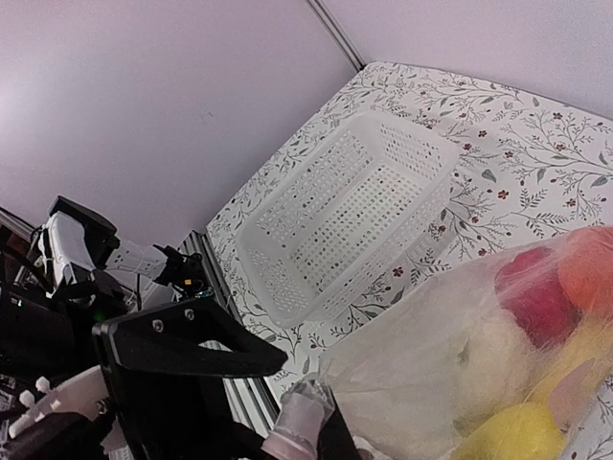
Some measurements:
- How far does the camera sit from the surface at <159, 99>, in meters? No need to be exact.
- 0.74 m
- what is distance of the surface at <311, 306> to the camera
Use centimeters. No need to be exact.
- 41 cm
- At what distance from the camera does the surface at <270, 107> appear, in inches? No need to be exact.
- 35 in
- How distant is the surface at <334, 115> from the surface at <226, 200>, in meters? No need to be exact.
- 0.41 m
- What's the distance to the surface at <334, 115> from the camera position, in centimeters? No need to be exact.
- 83 cm
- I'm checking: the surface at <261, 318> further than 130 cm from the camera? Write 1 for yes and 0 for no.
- 0
